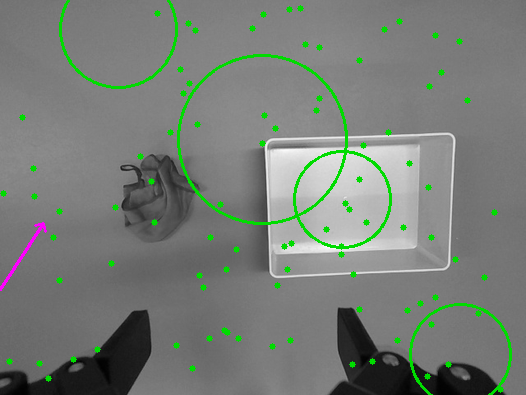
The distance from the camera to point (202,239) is sixty-five centimetres.
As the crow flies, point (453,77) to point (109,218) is seventy-three centimetres.
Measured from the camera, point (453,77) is sixty-one centimetres away.
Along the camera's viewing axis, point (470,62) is sixty centimetres out.
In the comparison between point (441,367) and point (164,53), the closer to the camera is point (441,367).
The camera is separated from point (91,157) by sixty-two centimetres.
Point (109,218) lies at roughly sixty-four centimetres from the camera.
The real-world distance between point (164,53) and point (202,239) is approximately thirty-six centimetres.
